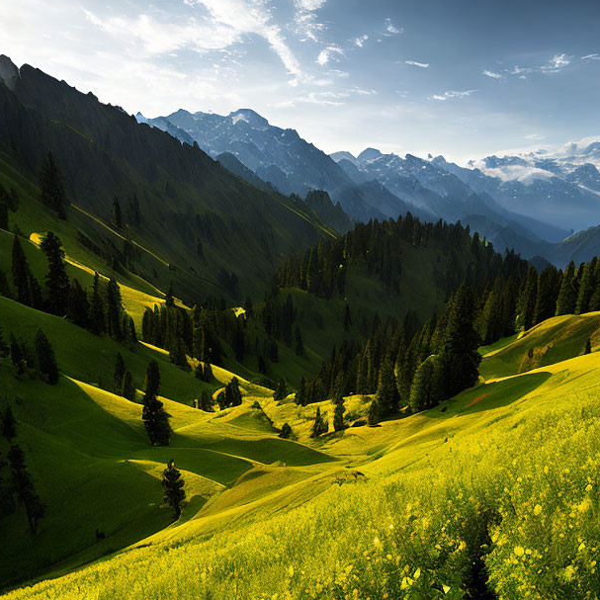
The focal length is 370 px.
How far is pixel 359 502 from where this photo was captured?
1444cm

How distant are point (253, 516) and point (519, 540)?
66.7ft

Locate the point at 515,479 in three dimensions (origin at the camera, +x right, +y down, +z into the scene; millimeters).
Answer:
(6507, 5452, 11085)

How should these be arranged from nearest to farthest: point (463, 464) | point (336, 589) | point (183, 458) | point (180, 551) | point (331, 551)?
1. point (336, 589)
2. point (331, 551)
3. point (463, 464)
4. point (180, 551)
5. point (183, 458)

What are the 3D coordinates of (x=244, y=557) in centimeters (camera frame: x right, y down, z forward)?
(-177, 830, 1191)

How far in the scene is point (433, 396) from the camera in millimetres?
73298

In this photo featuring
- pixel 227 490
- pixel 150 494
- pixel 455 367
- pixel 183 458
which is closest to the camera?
pixel 227 490

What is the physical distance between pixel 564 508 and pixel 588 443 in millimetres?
5293

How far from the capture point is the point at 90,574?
66.0ft

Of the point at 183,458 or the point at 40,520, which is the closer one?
the point at 40,520

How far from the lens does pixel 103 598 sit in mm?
11894

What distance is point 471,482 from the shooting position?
11.9 m

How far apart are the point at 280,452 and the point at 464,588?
56.0 m

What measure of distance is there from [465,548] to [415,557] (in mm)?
1137

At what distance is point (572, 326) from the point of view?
7669 centimetres

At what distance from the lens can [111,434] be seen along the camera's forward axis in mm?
63154

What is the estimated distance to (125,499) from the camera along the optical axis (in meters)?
44.6

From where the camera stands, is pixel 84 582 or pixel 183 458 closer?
pixel 84 582

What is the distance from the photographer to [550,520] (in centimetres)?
810

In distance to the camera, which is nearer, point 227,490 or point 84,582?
point 84,582

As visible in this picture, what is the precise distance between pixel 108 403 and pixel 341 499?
68539mm

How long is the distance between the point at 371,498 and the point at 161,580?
760 centimetres

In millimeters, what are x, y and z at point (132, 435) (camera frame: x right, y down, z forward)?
(-29899, 24383, 66313)
